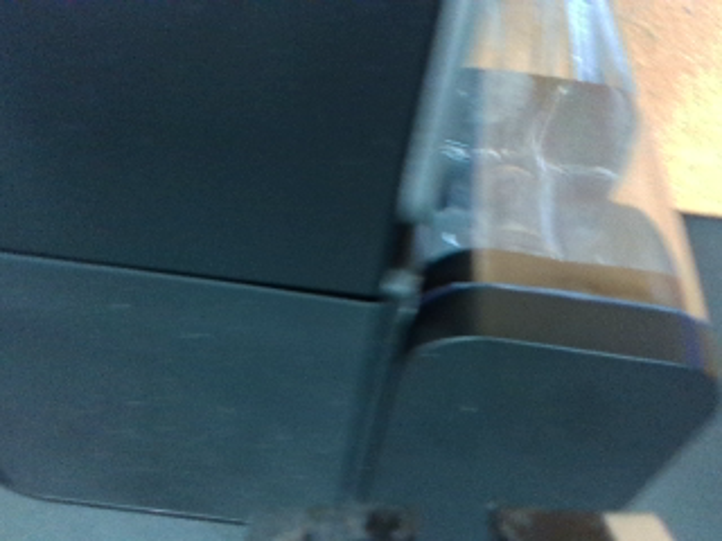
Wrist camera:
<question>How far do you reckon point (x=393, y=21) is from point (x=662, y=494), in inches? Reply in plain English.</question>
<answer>Straight-line distance, point (x=393, y=21) to point (x=662, y=494): 13.4 in.</answer>
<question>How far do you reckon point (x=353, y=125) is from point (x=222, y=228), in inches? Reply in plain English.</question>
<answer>Straight-line distance, point (x=353, y=125) to point (x=222, y=228): 1.4 in.</answer>
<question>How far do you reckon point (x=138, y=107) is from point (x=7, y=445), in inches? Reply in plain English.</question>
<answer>Straight-line distance, point (x=138, y=107) to point (x=7, y=445): 5.5 in.</answer>
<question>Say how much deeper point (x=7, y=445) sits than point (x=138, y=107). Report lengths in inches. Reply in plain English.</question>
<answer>The distance from the camera to point (x=7, y=445) exceeds that to point (x=138, y=107) by 3.6 in.</answer>
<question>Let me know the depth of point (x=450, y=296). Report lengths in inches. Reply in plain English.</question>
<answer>Point (x=450, y=296) is at a depth of 6.3 in.</answer>
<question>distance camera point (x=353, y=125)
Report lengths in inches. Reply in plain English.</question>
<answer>The z-distance from the camera to point (x=353, y=125) is 4.4 in.</answer>
